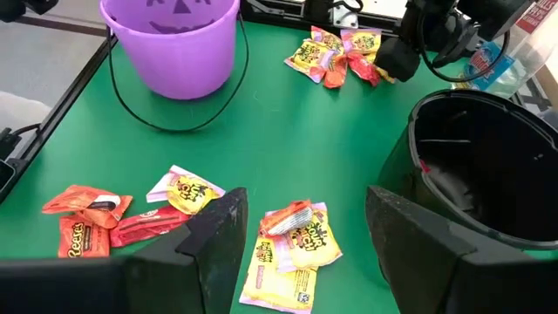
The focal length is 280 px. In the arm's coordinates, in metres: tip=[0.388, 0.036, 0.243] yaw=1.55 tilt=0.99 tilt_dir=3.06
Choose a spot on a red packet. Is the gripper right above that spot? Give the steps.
Red packet: pixel (138, 228)
Spot straight below the gripper: (268, 303)
Gap right in the picture: about -0.151 m
Gap up in the picture: about 0.072 m
Picture right, in the arm's axes = (cos(yaw), sin(yaw)) = (cos(1.55), sin(1.55)) = (0.021, 1.000)
Picture up, in the arm's axes = (-sin(yaw), cos(yaw)) = (-1.000, 0.021)
Move = gap right * picture right + gap up * picture up = -0.151 * (0.021, 1.000) + 0.072 * (-1.000, 0.021) = (-0.075, -0.149) m
Goal = tip + move = (0.388, 0.036) + (-0.075, -0.149) = (0.313, -0.113) m
Length of the move = sqrt((-0.075)^2 + (-0.149)^2) = 0.167 m
Lined up (within 0.02 m)? 0.167 >= 0.02, so no
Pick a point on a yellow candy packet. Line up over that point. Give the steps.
Yellow candy packet: pixel (277, 291)
Spot straight below the gripper: (268, 303)
Gap right in the picture: about 0.010 m
Gap up in the picture: about 0.012 m
Picture right, in the arm's axes = (cos(yaw), sin(yaw)) = (cos(1.55), sin(1.55)) = (0.021, 1.000)
Picture up, in the arm's axes = (-sin(yaw), cos(yaw)) = (-1.000, 0.021)
Move = gap right * picture right + gap up * picture up = 0.010 * (0.021, 1.000) + 0.012 * (-1.000, 0.021) = (-0.012, 0.010) m
Goal = tip + move = (0.388, 0.036) + (-0.012, 0.010) = (0.376, 0.046) m
Length of the move = sqrt((-0.012)^2 + 0.010^2) = 0.016 m
Lined up already (within 0.02 m)? 0.016 < 0.02, so yes
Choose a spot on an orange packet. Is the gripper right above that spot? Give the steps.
Orange packet: pixel (96, 204)
Spot straight below the gripper: (268, 303)
Gap right in the picture: about -0.199 m
Gap up in the picture: about 0.093 m
Picture right, in the arm's axes = (cos(yaw), sin(yaw)) = (cos(1.55), sin(1.55)) = (0.021, 1.000)
Picture up, in the arm's axes = (-sin(yaw), cos(yaw)) = (-1.000, 0.021)
Move = gap right * picture right + gap up * picture up = -0.199 * (0.021, 1.000) + 0.093 * (-1.000, 0.021) = (-0.097, -0.197) m
Goal = tip + move = (0.388, 0.036) + (-0.097, -0.197) = (0.291, -0.161) m
Length of the move = sqrt((-0.097)^2 + (-0.197)^2) = 0.220 m
Lined up (within 0.02 m)? 0.220 >= 0.02, so no
